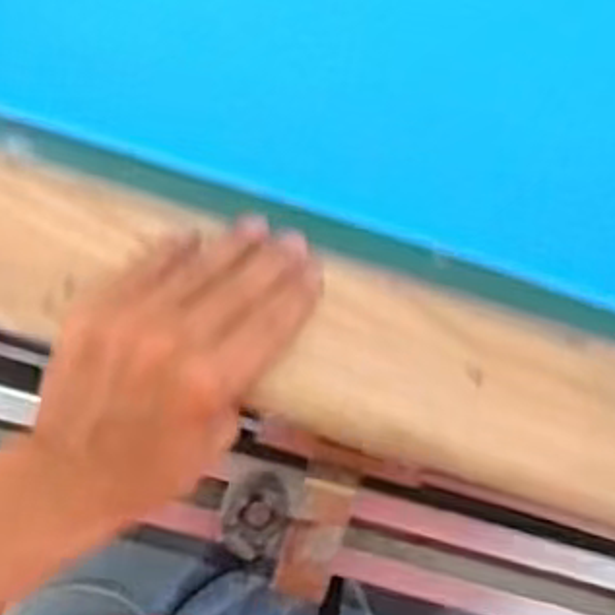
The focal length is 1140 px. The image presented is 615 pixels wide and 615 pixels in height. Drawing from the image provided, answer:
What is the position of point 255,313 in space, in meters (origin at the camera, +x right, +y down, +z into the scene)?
(-0.023, 0.002, 0.499)

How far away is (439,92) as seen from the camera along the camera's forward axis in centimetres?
61.6

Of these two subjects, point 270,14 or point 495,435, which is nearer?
point 495,435

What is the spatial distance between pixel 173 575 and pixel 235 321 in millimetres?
228

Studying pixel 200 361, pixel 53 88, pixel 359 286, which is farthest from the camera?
pixel 53 88

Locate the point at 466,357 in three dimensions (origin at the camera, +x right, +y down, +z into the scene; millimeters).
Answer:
(74, 23, 535)

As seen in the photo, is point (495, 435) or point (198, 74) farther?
point (198, 74)

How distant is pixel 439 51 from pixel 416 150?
2.21 inches

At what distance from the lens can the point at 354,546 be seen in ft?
2.111

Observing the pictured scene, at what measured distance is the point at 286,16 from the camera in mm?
609

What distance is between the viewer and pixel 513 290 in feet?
1.851

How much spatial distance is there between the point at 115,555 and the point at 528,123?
13.47 inches

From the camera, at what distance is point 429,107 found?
61.9cm

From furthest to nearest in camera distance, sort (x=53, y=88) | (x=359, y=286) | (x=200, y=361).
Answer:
(x=53, y=88) > (x=359, y=286) > (x=200, y=361)

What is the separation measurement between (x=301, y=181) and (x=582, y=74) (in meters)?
0.165

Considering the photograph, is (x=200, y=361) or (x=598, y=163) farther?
(x=598, y=163)

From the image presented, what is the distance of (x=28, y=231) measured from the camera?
54.0 cm

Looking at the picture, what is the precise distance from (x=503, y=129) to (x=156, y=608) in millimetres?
321

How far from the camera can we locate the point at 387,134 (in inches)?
24.75

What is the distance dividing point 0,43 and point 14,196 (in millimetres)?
100

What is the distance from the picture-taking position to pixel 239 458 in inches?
23.66

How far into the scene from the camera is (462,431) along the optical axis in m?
0.507

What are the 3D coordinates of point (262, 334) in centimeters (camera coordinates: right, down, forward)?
(-2.0, 1.2, 50.1)
